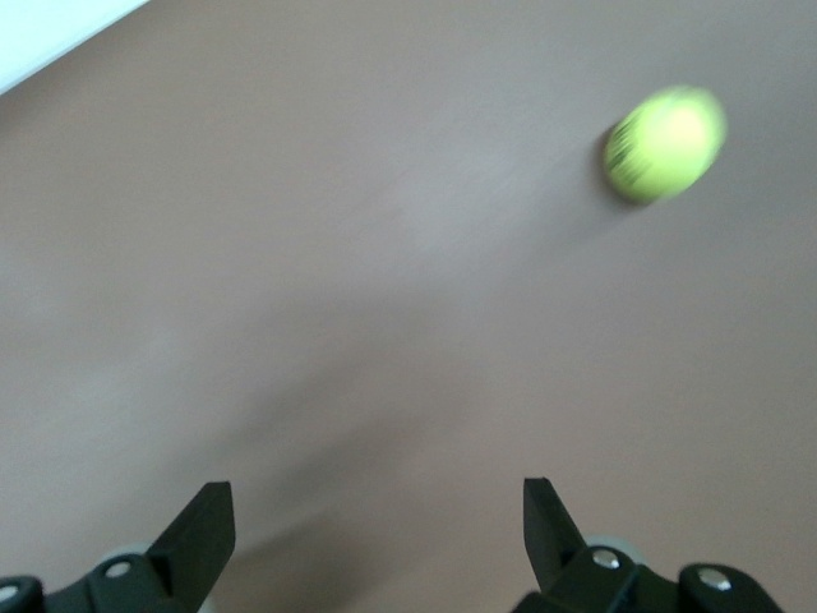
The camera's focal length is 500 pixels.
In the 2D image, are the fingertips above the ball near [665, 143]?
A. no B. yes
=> A
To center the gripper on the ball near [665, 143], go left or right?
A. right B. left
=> A
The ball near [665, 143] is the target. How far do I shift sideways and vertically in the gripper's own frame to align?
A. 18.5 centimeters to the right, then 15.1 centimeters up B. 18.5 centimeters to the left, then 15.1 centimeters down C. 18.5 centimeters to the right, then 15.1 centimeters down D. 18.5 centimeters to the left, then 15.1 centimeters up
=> A
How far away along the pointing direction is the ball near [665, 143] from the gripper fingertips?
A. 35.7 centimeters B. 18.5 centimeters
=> B
